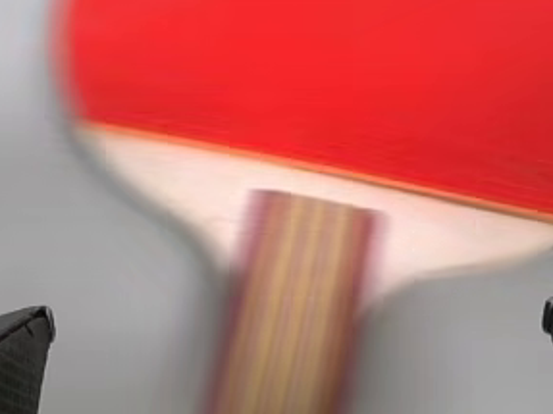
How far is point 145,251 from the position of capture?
0.16 m

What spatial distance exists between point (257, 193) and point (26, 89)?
63 mm

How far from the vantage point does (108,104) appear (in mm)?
175

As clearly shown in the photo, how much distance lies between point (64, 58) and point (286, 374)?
0.09 m

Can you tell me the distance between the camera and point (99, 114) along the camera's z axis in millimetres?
174

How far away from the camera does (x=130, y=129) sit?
17.4cm

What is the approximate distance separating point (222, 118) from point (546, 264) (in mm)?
78

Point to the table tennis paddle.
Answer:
(355, 52)

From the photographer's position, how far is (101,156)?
173mm

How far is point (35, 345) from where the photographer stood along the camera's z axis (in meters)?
0.10

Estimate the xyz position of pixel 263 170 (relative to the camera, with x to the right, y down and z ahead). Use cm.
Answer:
(-0.3, -0.8, 17.1)

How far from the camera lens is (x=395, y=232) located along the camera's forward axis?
6.48 inches

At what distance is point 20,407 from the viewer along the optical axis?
3.49 inches

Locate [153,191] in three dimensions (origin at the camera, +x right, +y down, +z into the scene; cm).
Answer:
(-2.7, -0.3, 16.8)
